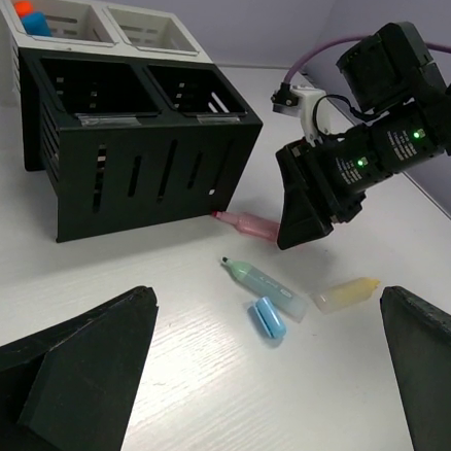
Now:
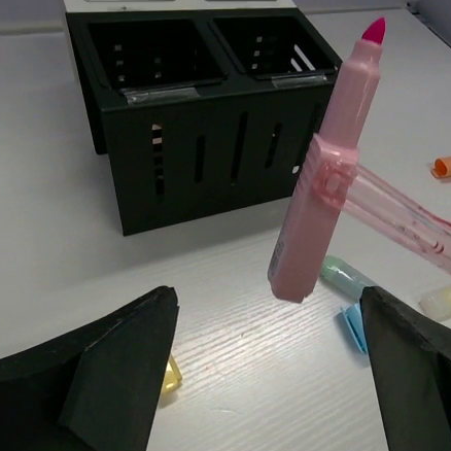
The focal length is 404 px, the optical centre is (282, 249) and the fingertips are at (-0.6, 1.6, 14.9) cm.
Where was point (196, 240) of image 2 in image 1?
[125, 248]
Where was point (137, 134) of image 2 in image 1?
[86, 151]
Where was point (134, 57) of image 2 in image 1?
[73, 89]
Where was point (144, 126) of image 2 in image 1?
[93, 145]
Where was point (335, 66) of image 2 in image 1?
[245, 111]
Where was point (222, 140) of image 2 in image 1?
[155, 162]
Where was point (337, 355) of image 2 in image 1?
[250, 339]
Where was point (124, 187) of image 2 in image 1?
[66, 197]
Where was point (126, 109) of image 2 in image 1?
[80, 130]
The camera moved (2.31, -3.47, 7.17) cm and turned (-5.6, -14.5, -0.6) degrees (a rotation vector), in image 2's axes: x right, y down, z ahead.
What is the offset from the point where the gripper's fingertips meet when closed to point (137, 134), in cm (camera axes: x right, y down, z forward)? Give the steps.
In image 1: (86, 151)
Lens distortion: small
With the camera's turn undone = (86, 151) rotated by (5.6, 14.5, 0.6) degrees = (198, 117)
Disparity in x = 198 - 137 = 61 px
Pixels from centre = 198 - 282 = -84 px
Depth = (focal length * move right - pixels from centre * move ahead) / disparity = (404 * 2.31 - (-84) * 7.17) / 61 = (933.24 - (-602.28)) / 61 = 1535.52 / 61 = 25.2 cm
Right of the camera = (x - centre x) * depth / focal length = (137 - 282) * 25.2 / 404 = -9.0 cm
Down from the camera = (y - centre y) * depth / focal length = (134 - 249) * 25.2 / 404 = -7.2 cm
From the fingertips = (right, down, depth) - fingertips = (-9.0, -7.2, 25.2) - (-0.6, 1.6, 14.9) = (-8.4, -8.8, 10.3) cm
Between the fingers? no
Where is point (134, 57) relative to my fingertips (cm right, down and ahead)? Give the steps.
In image 1: (73, 89)
Lens distortion: small
With the camera's turn undone = (73, 89) rotated by (5.6, 14.5, 0.6) degrees = (186, 57)
Disparity in x = 186 - 134 = 52 px
Pixels from centre = 186 - 282 = -96 px
Depth = (focal length * move right - pixels from centre * move ahead) / disparity = (404 * 2.31 - (-96) * 7.17) / 52 = (933.24 - (-688.32)) / 52 = 1621.56 / 52 = 31.2 cm
Right of the camera ~ -11.6 cm
Down from the camera ~ -15.1 cm
From the fingertips = (right, down, depth) - fingertips = (-11.6, -15.1, 31.2) - (-0.6, 1.6, 14.9) = (-11.0, -16.7, 16.3) cm
Between the fingers? no
